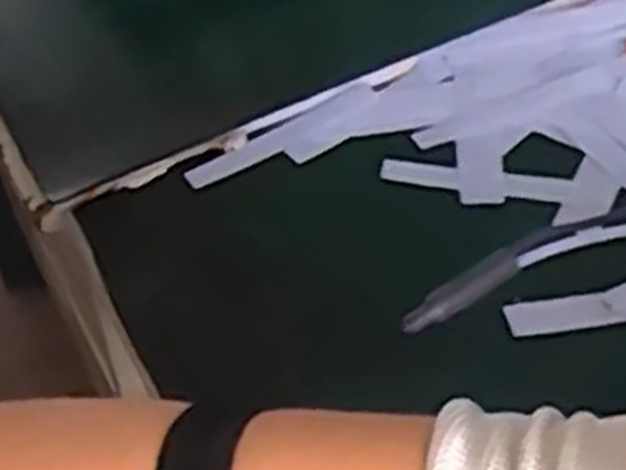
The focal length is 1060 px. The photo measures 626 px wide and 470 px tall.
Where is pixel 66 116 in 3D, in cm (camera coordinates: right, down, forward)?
(-12.8, -6.2, 54.3)

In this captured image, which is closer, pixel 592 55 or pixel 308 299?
pixel 308 299

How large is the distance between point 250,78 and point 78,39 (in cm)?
10.8

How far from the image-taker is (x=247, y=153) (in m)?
0.535

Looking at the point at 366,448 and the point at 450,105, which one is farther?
the point at 450,105

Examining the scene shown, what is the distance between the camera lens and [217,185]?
529mm

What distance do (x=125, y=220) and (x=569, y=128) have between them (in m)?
0.231

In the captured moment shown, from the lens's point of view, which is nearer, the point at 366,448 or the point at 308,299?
the point at 366,448

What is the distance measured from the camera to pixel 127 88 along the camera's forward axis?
54.1 centimetres

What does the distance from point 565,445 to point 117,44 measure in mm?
385

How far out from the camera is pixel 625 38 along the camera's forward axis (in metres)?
0.576

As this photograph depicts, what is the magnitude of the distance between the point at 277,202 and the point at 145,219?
66mm

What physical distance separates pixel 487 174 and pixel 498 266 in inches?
8.88

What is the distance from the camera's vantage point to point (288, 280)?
0.517 meters

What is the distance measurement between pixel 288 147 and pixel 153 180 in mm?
70

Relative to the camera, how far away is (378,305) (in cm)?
51.3

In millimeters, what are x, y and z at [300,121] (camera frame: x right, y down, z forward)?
(-6, -59, 543)

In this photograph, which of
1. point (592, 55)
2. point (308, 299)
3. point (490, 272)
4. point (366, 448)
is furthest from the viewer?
point (592, 55)

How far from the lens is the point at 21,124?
0.551 m

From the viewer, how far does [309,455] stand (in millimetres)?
280

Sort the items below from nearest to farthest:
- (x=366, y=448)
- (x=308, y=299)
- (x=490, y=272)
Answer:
(x=366, y=448) < (x=490, y=272) < (x=308, y=299)

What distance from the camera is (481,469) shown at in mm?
253

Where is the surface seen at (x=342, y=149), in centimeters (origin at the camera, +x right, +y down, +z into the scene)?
(1.5, -4.4, 53.6)
